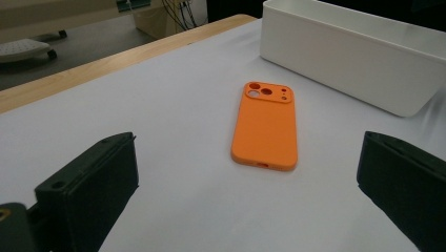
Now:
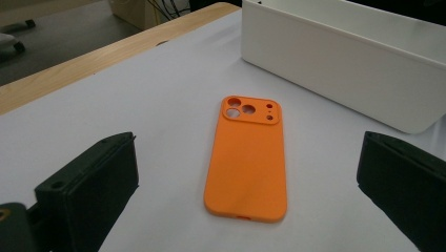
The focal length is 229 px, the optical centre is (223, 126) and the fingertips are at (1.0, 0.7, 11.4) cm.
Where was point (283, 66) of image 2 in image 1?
[296, 61]
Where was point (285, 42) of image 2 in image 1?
[298, 40]
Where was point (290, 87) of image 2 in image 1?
[302, 79]
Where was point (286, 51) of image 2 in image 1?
[299, 48]
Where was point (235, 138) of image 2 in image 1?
[255, 110]
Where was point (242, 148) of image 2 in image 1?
[262, 118]
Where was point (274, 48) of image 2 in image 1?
[288, 46]
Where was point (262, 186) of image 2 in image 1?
[277, 144]
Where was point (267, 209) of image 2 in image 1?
[281, 158]
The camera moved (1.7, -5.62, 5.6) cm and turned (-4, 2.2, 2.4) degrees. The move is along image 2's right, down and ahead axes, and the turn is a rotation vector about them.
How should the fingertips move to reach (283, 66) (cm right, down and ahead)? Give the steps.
Match in image 1: (296, 61)
Lens distortion: small
Without the rotation = (296, 61) rotated by (4, -2.2, -2.4) degrees = (285, 41)
Disparity in y = 41 − 66 = -25 px
Pixels from centre = 41 − 126 = -85 px
Depth = (focal length × move down − pixels from centre × move ahead) ÷ disparity = (229 × (-5.62) − (-85) × 5.6) ÷ (-25) = (-1286.98 − (-476)) ÷ (-25) = -810.98 ÷ (-25) = 32.4 cm
Right of the camera = (x − centre x) × depth ÷ focal length = (283 − 223) × 32.4 ÷ 229 = 8.5 cm
Down from the camera = (y − centre y) × depth ÷ focal length = (66 − 126) × 32.4 ÷ 229 = -8.5 cm
Offset = (right, down, depth) − fingertips = (8.5, -8.5, 32.4) − (1.0, 0.7, 11.4) = (7.5, -9.2, 21.0) cm
Between the fingers? no
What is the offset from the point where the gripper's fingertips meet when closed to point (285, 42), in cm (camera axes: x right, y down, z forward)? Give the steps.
Match in image 1: (298, 40)
Lens distortion: small
Without the rotation = (298, 40) rotated by (4, -2.2, -2.4) degrees = (286, 19)
Disparity in y = 19 − 42 = -23 px
Pixels from centre = 19 − 126 = -107 px
Depth = (focal length × move down − pixels from centre × move ahead) ÷ disparity = (229 × (-5.62) − (-107) × 5.6) ÷ (-23) = (-1286.98 − (-599.2)) ÷ (-23) = -687.78 ÷ (-23) = 29.9 cm
Right of the camera = (x − centre x) × depth ÷ focal length = (285 − 223) × 29.9 ÷ 229 = 8.1 cm
Down from the camera = (y − centre y) × depth ÷ focal length = (42 − 126) × 29.9 ÷ 229 = -11.0 cm
Offset = (right, down, depth) − fingertips = (8.1, -11.0, 29.9) − (1.0, 0.7, 11.4) = (7.1, -11.7, 18.5) cm
Between the fingers? no
